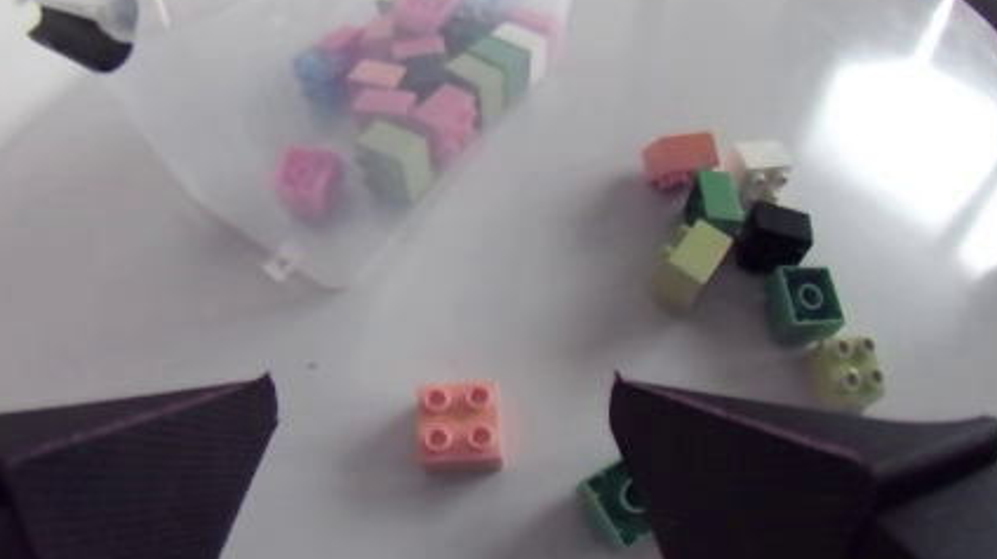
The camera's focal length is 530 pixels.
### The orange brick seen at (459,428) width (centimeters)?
roughly 3.2 cm

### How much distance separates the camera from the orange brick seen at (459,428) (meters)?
0.191 m.

